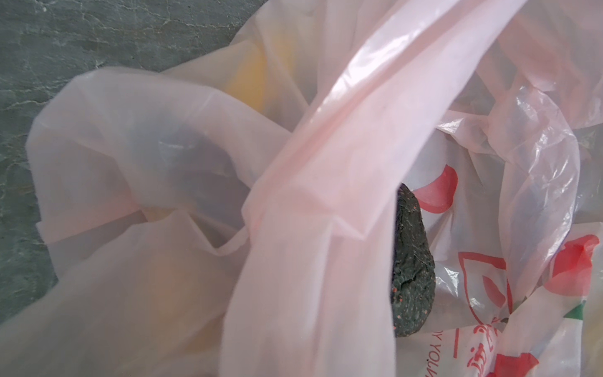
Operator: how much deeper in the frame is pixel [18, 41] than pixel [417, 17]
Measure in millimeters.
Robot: about 82 mm
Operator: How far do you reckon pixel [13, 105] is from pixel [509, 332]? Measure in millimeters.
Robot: about 281 mm
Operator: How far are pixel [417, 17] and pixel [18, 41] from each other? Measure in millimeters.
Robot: about 186 mm
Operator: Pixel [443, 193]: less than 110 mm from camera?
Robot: no
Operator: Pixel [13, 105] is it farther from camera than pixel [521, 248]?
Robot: no
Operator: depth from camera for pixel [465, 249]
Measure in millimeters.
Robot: about 213 mm
